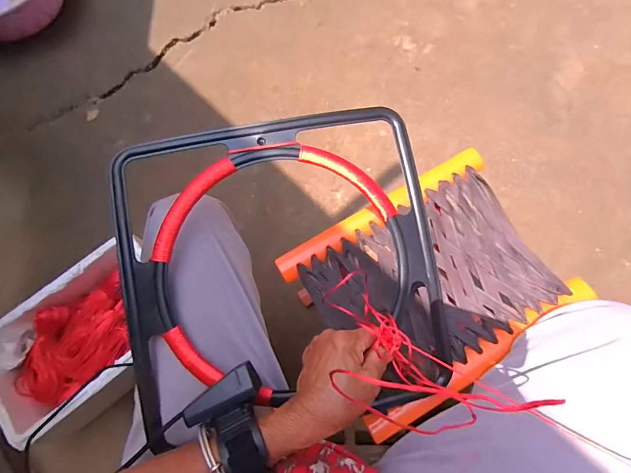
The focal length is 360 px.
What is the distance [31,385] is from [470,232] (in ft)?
2.717

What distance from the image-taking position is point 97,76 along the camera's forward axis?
108.8 cm

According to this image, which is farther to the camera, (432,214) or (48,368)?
(48,368)

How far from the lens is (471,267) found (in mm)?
474

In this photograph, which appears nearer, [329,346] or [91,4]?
[329,346]

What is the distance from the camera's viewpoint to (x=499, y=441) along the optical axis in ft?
1.116

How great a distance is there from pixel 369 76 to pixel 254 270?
1.921 feet

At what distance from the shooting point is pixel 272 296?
33.61 inches

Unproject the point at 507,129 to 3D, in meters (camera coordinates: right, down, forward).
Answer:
(0.475, -0.264, 0.882)

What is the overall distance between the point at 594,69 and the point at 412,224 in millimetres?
911

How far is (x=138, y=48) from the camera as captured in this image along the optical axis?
43.70 inches

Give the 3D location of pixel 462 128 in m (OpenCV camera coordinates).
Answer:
(0.366, -0.268, 0.887)

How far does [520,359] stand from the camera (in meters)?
0.394

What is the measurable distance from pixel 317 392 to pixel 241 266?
17.8 centimetres

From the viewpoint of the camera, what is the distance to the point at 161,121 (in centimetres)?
97.3

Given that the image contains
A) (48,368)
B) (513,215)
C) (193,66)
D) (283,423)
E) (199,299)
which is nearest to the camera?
(283,423)

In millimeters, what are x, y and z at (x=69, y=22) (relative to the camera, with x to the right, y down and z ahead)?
(-708, -615, 1027)

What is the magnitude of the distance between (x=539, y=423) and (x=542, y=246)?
1.927ft

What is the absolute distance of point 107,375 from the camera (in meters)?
0.618

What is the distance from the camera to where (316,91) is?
92.1cm

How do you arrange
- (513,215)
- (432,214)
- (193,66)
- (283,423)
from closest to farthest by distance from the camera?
(283,423), (432,214), (513,215), (193,66)

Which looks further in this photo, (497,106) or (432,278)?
(497,106)

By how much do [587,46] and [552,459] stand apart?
3.536ft
